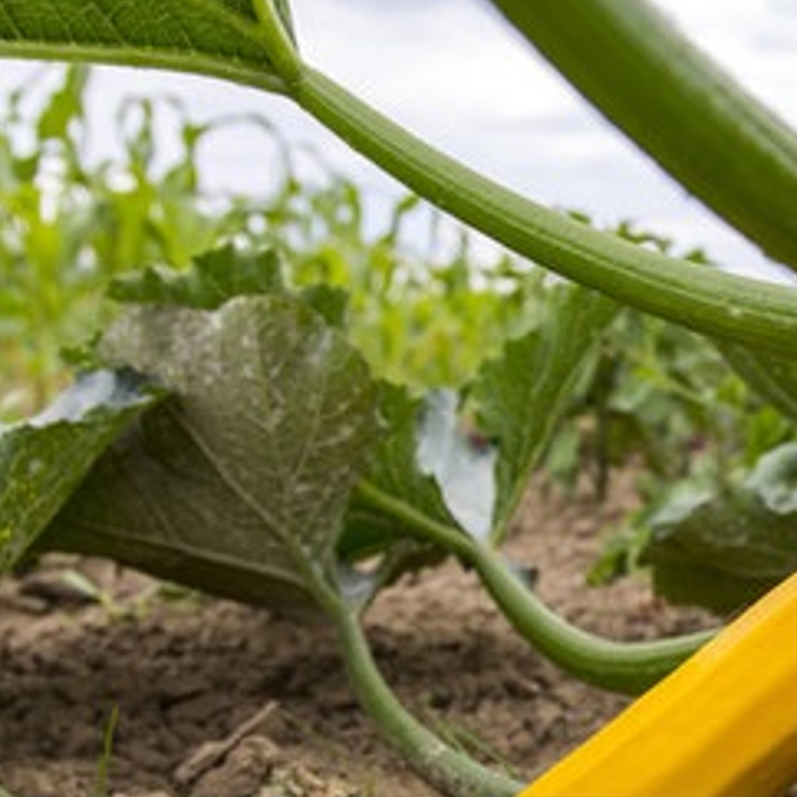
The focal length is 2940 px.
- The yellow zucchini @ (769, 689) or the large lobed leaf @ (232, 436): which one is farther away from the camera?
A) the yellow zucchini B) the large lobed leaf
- B)
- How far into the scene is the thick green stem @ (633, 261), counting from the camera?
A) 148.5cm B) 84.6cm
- B)
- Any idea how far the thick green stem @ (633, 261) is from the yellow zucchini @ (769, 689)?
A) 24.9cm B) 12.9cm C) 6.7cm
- B)
